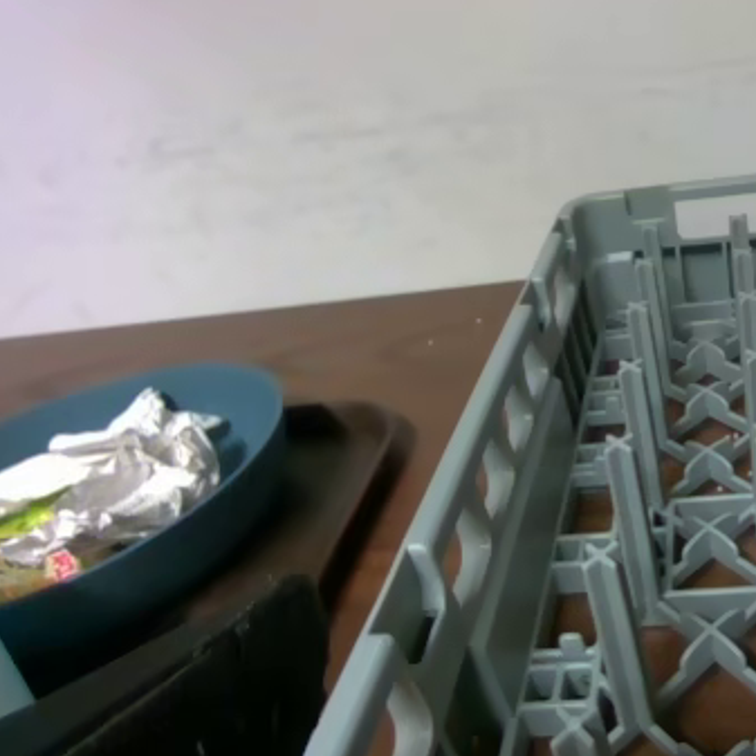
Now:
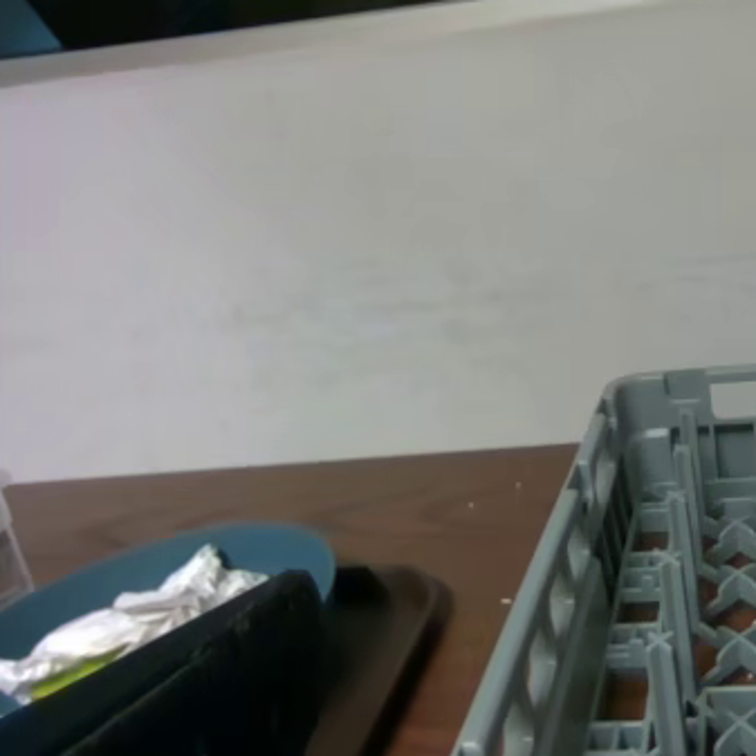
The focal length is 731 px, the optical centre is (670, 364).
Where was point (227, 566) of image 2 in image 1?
[172, 408]
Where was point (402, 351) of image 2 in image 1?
[343, 183]
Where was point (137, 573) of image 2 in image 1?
[75, 414]
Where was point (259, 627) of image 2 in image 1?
on the gripper
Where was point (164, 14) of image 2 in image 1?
out of view
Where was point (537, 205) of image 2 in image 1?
[476, 7]
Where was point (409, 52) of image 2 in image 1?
out of view
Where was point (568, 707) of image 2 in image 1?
[529, 519]
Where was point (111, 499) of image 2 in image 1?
[49, 354]
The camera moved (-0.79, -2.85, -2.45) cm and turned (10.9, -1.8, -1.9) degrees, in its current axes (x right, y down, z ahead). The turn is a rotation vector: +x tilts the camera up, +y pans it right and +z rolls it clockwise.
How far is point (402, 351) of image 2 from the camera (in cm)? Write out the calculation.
In image 1: (343, 183)
Lens distortion: small
Without the rotation = (343, 183) rotated by (-10.9, 1.8, 1.9) degrees = (383, 317)
Shift in y = 317 - 351 = -34 px
Pixels from centre = 317 - 364 = -47 px
Depth = (focal length * move down - pixels from centre * move ahead) / shift = (731 * (-2.85) - (-47) * (-2.45)) / (-34) = (-2083.35 - 115.15) / (-34) = -2198.5 / (-34) = 64.7 cm
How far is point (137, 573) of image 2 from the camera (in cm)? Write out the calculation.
In image 1: (75, 414)
Lens distortion: too large to triangulate
Estimated depth ≈ 45.0 cm
